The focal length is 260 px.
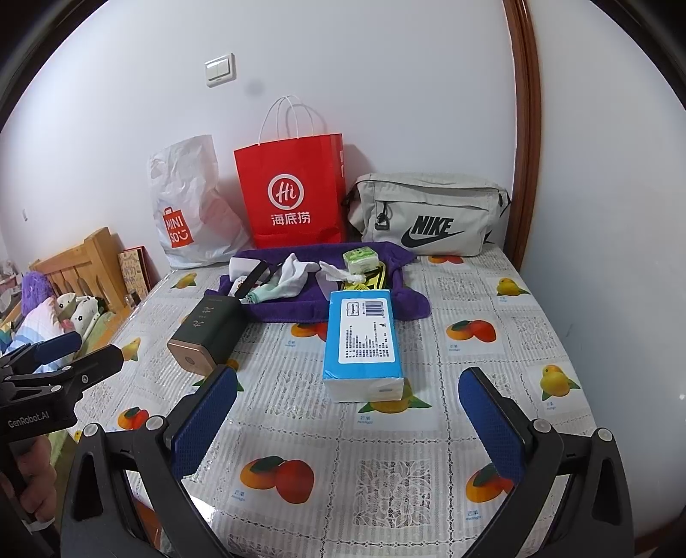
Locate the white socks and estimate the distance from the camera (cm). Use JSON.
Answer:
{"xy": [292, 275], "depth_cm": 49.0}

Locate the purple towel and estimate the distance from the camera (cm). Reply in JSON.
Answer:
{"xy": [300, 307], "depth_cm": 41.4}

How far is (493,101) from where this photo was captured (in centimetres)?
47.6

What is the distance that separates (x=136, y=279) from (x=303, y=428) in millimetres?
958

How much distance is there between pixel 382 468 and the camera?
23.4 centimetres

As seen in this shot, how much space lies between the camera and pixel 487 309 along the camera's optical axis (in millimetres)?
423

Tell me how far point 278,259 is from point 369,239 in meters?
0.212

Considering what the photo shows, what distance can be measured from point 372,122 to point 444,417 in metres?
0.634

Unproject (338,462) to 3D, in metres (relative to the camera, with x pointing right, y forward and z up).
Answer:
(-0.011, 0.243, -0.184)

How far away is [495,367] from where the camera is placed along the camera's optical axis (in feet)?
1.064

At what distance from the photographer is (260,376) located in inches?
13.57

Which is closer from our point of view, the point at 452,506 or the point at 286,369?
the point at 452,506

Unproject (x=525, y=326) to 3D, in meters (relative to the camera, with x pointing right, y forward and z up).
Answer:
(0.305, 0.378, -0.058)

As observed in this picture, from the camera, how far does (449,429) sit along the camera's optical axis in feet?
0.860

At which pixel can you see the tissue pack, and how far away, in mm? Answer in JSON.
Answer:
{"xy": [365, 344], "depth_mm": 309}

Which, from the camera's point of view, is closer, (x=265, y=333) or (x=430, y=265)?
(x=265, y=333)

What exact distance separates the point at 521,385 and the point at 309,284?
409 mm

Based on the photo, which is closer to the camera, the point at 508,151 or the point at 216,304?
the point at 216,304

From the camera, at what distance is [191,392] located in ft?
1.029

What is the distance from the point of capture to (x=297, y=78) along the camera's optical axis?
1.600 ft
